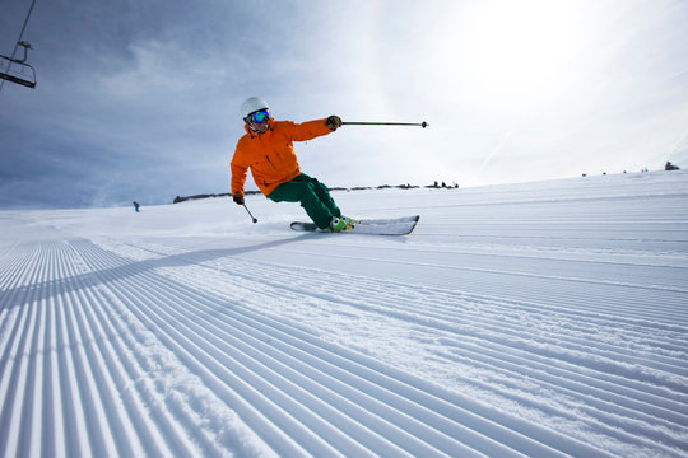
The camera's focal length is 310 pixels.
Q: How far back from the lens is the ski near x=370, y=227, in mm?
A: ~2854mm.
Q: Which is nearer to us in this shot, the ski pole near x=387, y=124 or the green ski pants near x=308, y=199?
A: The green ski pants.
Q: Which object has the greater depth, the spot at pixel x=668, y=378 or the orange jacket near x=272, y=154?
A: The orange jacket near x=272, y=154.
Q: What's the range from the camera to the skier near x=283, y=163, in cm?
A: ~298.1cm.
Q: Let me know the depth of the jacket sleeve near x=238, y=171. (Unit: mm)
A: ~3142mm.
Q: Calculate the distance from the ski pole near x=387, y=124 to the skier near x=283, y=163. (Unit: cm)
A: ~135.9cm.
